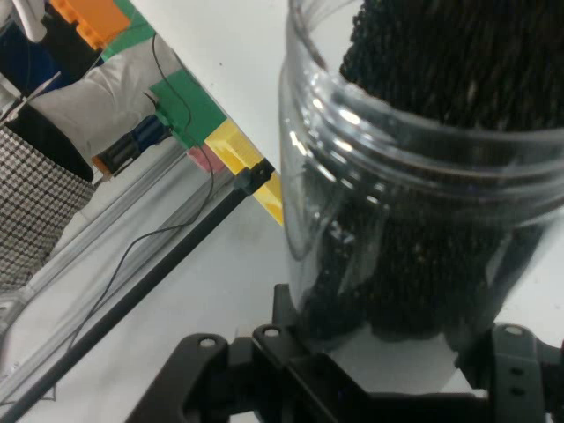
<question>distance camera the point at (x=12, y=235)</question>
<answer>163.2 cm</answer>
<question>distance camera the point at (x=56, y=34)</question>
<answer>223.2 cm</answer>
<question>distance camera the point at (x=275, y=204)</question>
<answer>98.8 cm</answer>
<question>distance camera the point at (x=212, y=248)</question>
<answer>179.3 cm</answer>
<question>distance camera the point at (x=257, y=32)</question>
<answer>44.7 cm</answer>
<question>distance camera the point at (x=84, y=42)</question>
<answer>228.0 cm</answer>
